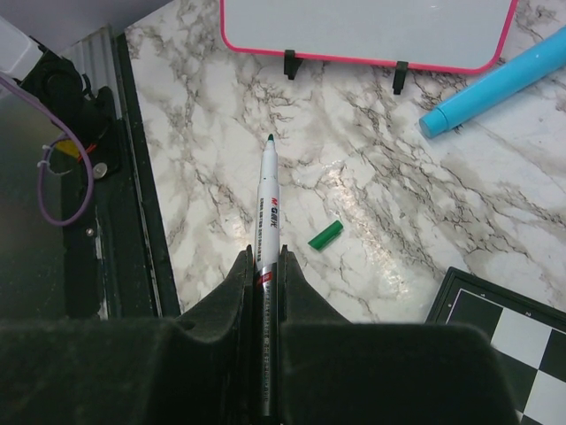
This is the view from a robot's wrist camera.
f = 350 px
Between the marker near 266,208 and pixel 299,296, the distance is 6 cm.
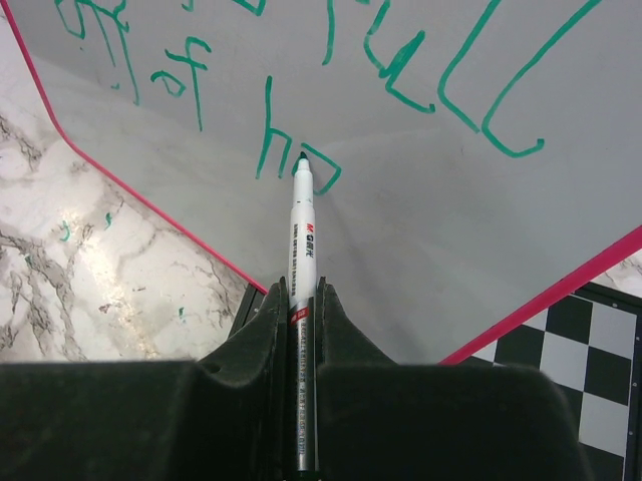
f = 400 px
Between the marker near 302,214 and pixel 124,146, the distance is 19 cm.
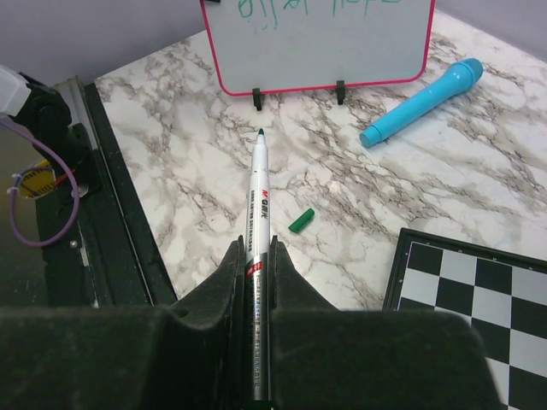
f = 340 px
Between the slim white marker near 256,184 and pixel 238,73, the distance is 49 cm.
